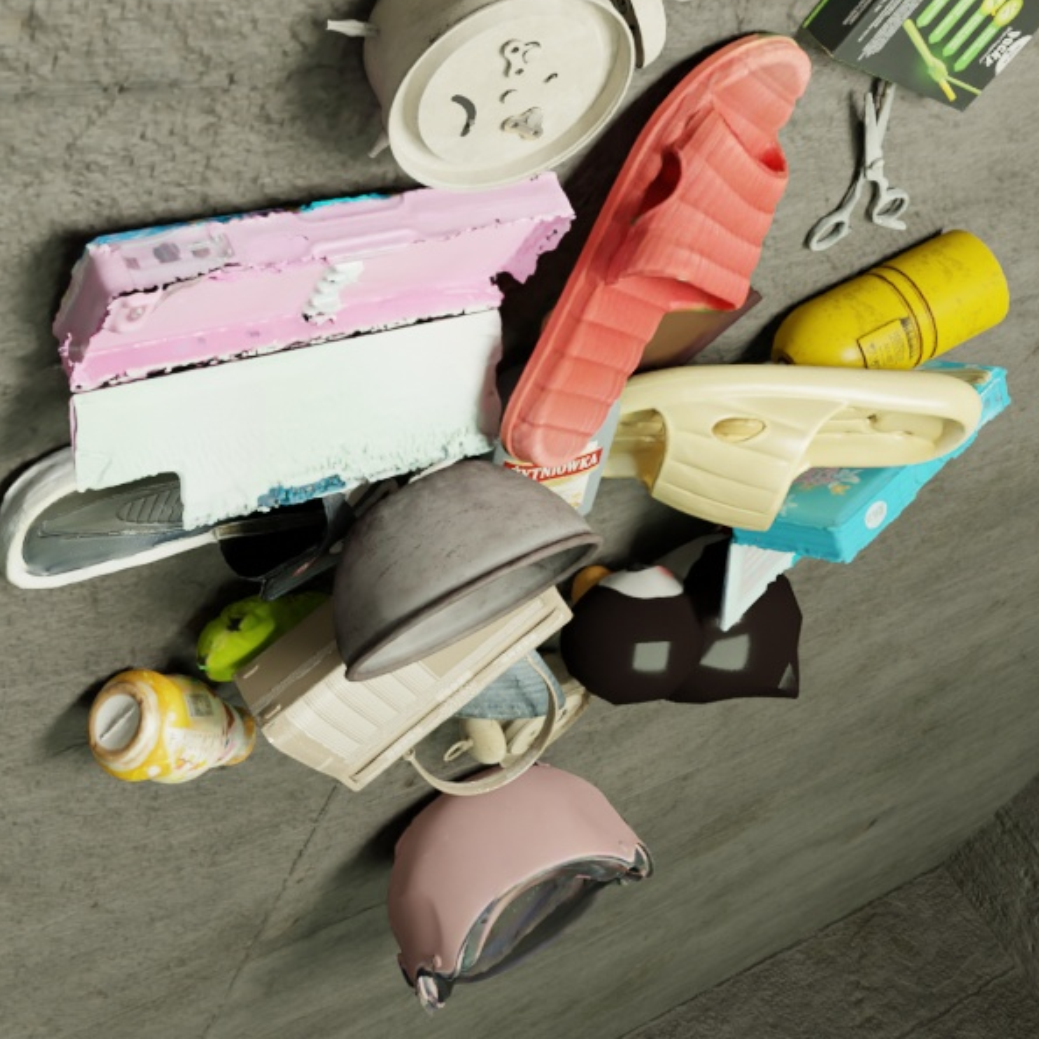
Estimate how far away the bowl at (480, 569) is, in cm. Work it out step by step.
Endpoints: (337, 648), (578, 511)
True size ≈ 13.9 cm
Apparent size = √((578 − 337)² + (648 − 511)²) = 277 px
Focal length ≈ 1610 px
Distance = focal length × true size ÷ apparent size = 1610 × 13.9 ÷ 277 = 80.8 cm
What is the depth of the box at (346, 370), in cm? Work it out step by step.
Endpoints: (53, 321), (557, 245)
True size ≈ 23.0 cm
Apparent size = √((557 − 53)² + (321 − 245)²) = 510 px
Distance = focal length × true size ÷ apparent size = 1610 × 23.0 ÷ 510 = 72.6 cm
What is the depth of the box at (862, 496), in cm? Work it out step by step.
Endpoints: (718, 620), (1005, 370)
True size ≈ 26.5 cm
Apparent size = √((1005 − 718)² + (620 − 370)²) = 381 px
Distance = focal length × true size ÷ apparent size = 1610 × 26.5 ÷ 381 = 112.0 cm
